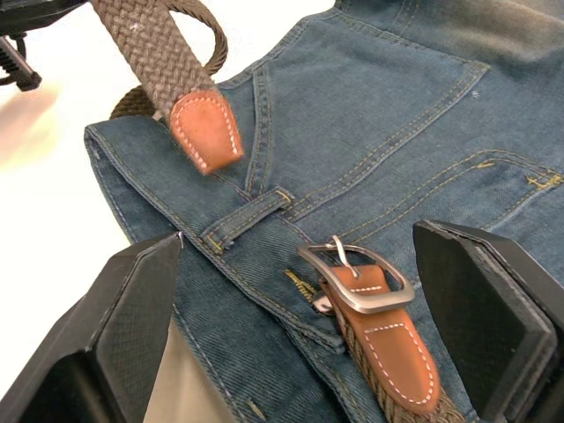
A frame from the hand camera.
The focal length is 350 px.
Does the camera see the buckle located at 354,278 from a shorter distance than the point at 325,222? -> Yes
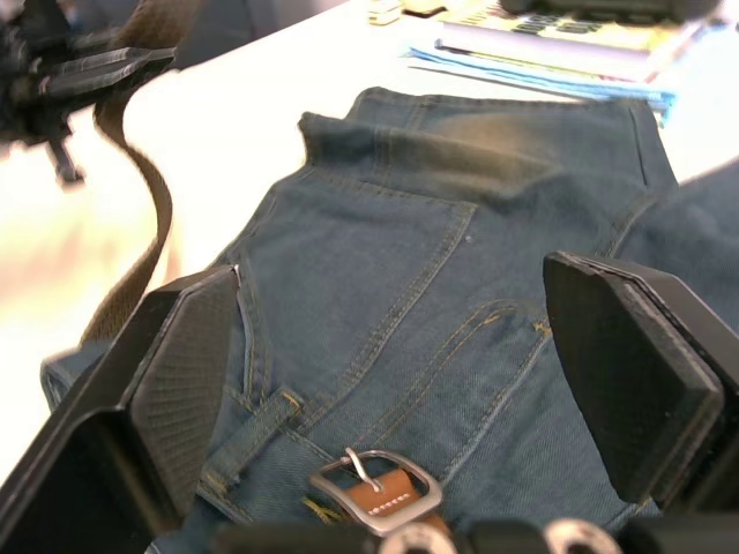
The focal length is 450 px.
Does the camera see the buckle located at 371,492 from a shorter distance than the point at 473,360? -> Yes
